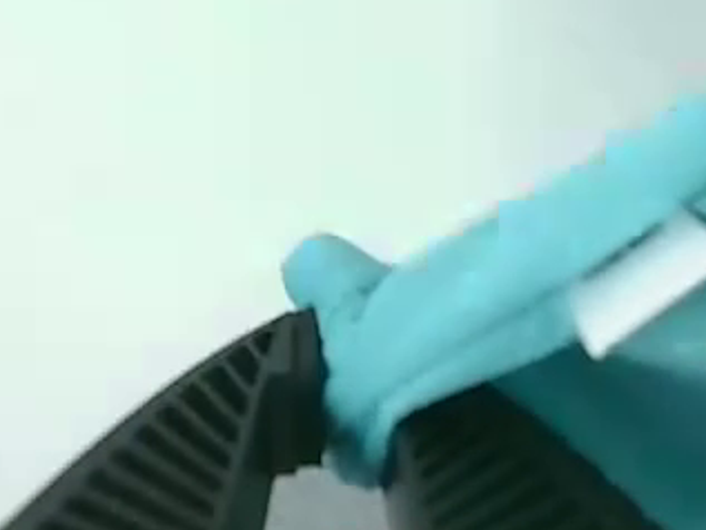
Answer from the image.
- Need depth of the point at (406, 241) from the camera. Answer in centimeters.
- ~53.9 cm.
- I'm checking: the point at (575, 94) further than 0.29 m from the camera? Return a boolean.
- True
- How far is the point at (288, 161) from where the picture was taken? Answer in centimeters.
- ~50.2 cm.
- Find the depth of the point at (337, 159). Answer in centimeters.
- ~50.6 cm.
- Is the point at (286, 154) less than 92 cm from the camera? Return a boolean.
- True
